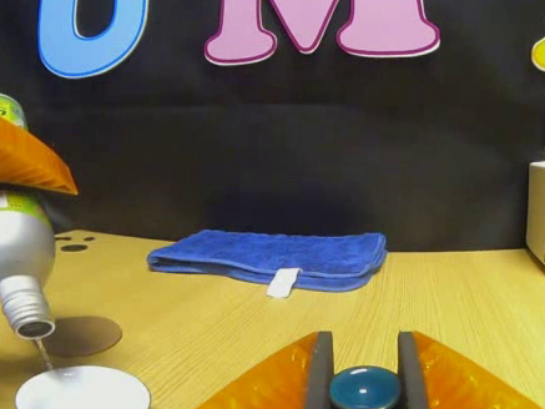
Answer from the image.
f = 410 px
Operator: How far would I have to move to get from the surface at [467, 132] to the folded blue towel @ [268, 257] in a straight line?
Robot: Looks like 38.7cm.
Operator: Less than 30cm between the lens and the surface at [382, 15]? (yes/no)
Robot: No
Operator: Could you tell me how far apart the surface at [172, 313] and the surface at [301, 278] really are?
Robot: Around 18.9cm.
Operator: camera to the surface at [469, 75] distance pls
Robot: Around 52.8cm.
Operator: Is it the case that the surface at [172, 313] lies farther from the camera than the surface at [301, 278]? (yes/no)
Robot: No
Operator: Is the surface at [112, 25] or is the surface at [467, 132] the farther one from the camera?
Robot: The surface at [112, 25] is the more distant one.
